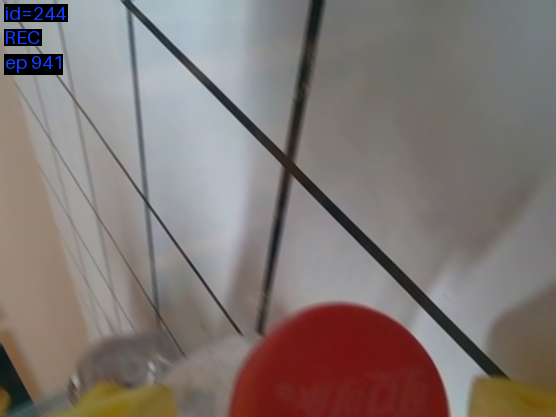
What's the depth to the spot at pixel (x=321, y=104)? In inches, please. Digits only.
4.4
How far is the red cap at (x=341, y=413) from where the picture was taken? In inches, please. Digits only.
2.8
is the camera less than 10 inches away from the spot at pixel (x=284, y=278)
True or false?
True
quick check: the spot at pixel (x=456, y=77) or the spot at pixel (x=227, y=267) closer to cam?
spot at pixel (x=456, y=77)
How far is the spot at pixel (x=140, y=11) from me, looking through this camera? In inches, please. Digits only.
7.0
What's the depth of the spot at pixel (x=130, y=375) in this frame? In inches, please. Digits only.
11.6
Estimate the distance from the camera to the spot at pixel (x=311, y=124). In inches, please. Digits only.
4.6
